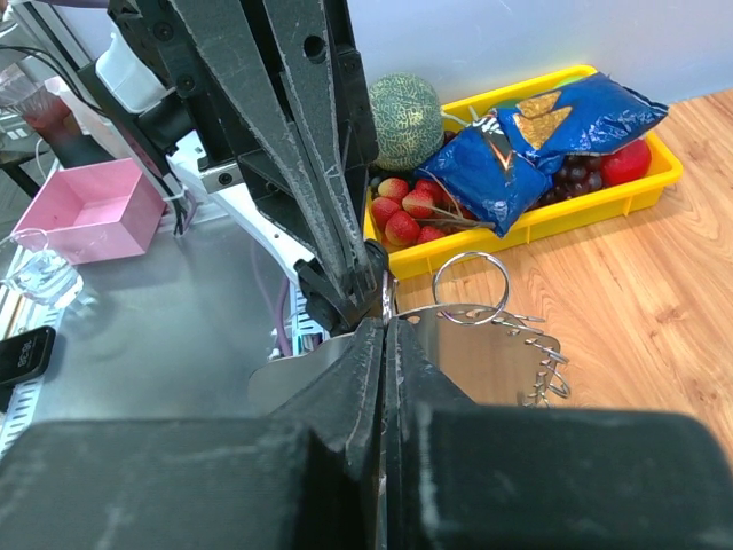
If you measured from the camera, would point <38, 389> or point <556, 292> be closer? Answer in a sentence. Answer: Point <556, 292> is nearer.
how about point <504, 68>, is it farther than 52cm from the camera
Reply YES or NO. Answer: YES
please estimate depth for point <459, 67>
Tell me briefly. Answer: Looks like 67.0cm.
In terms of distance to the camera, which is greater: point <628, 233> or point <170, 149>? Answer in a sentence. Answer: Point <628, 233> lies farther out.
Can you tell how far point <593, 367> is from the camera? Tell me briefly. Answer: 49.6cm.
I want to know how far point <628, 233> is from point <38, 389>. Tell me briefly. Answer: About 76.4cm.
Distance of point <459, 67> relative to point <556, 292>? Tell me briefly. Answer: Estimated: 34.0cm.
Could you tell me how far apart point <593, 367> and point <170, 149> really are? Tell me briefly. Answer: About 48.4cm.
